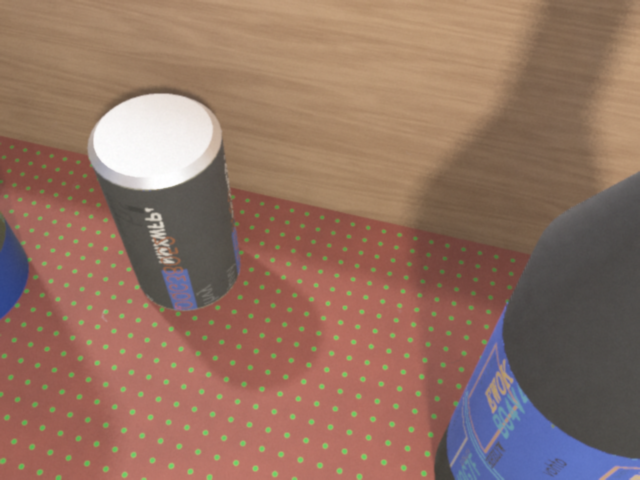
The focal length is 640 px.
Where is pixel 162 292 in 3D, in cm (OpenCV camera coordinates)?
(-9.3, 3.1, 38.0)

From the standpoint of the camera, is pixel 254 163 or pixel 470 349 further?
pixel 254 163

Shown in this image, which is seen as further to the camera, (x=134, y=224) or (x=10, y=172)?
(x=10, y=172)

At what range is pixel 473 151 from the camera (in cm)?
37.1

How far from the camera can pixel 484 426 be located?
25.1 cm

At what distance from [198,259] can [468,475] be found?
178 mm

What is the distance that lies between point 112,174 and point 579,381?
22.3cm

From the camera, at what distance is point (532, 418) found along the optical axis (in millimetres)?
213

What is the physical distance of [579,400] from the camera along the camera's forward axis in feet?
0.615

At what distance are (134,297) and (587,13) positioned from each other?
0.297 meters

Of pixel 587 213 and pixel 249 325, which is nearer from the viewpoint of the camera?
pixel 587 213

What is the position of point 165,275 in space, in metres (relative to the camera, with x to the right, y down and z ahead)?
(-0.087, 0.020, 0.363)

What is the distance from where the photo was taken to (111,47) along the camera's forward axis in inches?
15.11

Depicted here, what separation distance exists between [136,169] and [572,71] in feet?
0.706

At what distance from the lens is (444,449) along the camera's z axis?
1.044ft

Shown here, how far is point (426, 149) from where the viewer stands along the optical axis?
0.380m

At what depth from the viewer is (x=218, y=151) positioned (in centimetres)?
31.9
